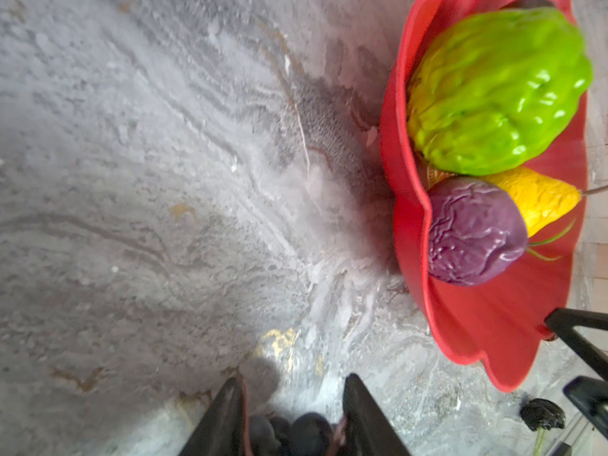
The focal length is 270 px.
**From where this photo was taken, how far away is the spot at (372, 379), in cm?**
16.9 centimeters

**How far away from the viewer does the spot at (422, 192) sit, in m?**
0.104 meters

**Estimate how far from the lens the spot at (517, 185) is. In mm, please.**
181 millimeters

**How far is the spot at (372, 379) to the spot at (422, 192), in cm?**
12.1 centimeters

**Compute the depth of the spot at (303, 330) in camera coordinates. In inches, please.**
5.4 inches

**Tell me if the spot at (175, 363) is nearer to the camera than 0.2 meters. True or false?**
True

